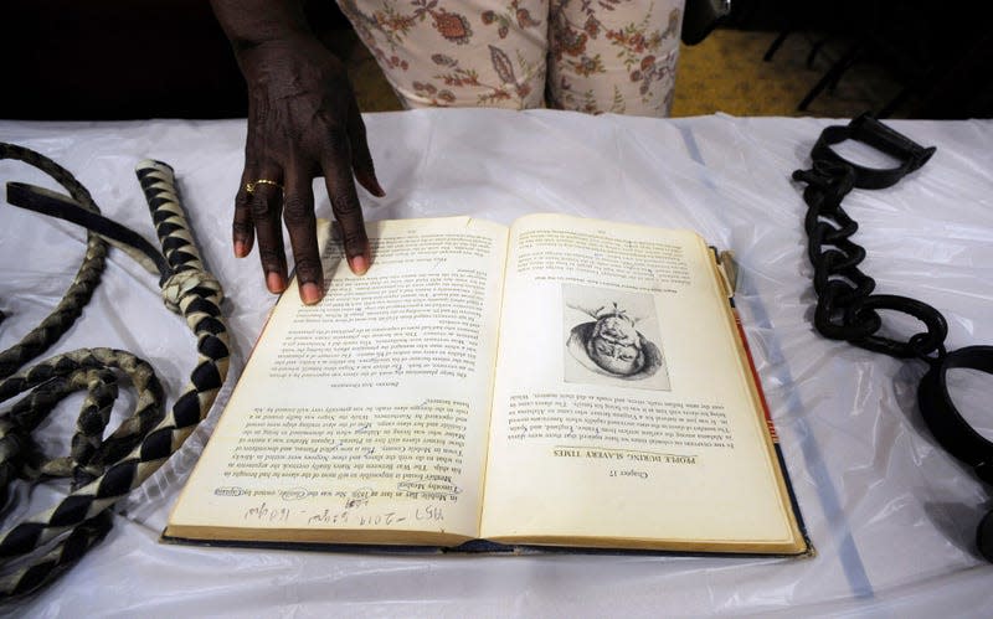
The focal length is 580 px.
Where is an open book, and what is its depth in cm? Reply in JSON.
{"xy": [502, 403], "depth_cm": 31.3}
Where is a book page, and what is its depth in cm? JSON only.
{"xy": [363, 398], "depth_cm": 31.6}
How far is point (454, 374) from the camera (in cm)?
32.3
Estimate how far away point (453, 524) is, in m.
0.27
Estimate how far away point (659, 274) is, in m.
0.38
